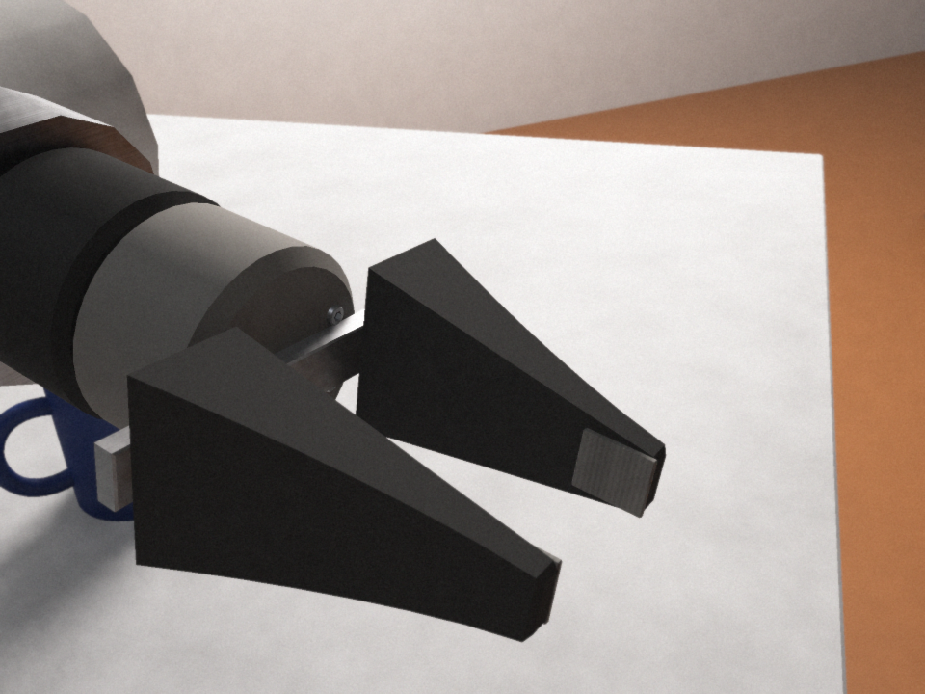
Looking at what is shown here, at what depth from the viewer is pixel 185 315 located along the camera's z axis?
0.208 metres

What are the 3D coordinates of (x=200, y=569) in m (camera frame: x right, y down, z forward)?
(-0.053, 0.045, 0.199)

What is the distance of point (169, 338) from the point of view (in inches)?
8.21

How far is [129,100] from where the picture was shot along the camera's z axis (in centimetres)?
31.0

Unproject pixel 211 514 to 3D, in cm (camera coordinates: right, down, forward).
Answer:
(-4.9, 3.3, 19.1)

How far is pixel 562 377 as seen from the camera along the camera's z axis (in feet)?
0.724

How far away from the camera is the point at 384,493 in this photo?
0.577 feet

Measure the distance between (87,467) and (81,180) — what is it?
305 millimetres

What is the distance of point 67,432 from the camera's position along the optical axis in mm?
499

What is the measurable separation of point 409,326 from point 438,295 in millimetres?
10

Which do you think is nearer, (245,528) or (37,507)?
(245,528)

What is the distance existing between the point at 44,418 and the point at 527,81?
118.15 inches

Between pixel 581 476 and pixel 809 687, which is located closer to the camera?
pixel 581 476

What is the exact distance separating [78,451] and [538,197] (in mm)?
507

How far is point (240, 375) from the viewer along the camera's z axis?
19.0 cm

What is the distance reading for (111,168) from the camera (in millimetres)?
247

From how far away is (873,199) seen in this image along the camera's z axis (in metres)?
2.799

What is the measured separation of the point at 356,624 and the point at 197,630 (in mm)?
74

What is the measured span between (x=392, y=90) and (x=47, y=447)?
2.781 m

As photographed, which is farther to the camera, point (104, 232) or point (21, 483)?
point (21, 483)

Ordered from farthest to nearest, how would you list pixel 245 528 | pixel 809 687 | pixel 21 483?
pixel 21 483 > pixel 809 687 > pixel 245 528

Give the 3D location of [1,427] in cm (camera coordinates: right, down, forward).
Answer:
(-22.8, 4.0, 48.7)

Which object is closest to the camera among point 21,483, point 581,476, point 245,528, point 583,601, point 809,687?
point 245,528
